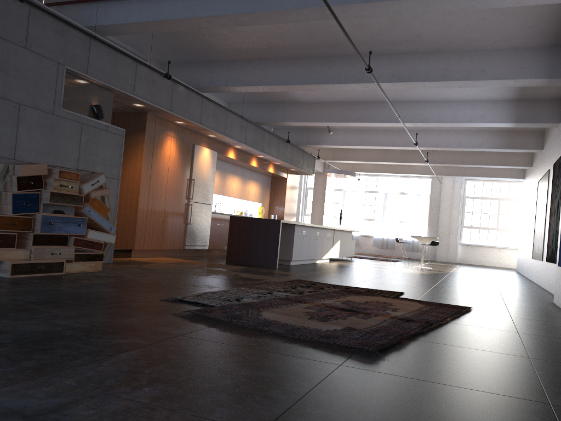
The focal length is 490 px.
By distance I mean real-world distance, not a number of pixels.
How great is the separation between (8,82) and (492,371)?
6088mm

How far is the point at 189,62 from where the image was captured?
32.2 feet

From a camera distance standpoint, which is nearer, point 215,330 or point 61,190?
point 215,330

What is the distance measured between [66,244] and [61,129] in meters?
1.71

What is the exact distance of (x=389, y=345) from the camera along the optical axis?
3.36 m

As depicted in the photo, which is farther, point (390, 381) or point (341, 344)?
point (341, 344)

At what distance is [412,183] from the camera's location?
22.3m

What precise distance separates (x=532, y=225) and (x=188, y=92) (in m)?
10.3

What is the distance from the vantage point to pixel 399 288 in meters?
7.68

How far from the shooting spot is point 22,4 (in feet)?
19.5

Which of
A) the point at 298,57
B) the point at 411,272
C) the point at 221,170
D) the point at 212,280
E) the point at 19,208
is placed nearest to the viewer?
the point at 19,208

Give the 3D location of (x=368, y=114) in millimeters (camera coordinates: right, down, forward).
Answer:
(1589, -2526, 11477)

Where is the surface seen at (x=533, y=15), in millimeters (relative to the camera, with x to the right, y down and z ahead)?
(3160, -2797, 6607)

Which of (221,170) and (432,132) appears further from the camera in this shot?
(432,132)

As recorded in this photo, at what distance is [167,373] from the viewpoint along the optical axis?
240 cm

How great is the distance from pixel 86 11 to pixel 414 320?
20.8ft

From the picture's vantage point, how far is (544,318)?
569 centimetres

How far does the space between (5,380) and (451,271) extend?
43.4 feet

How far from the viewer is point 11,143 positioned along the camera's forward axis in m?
5.94

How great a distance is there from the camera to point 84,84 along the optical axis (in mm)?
7072

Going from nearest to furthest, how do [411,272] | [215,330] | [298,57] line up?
[215,330], [298,57], [411,272]

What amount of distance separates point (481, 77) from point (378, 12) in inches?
113

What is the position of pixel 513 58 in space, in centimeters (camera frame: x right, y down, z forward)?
(338, -260, 774)
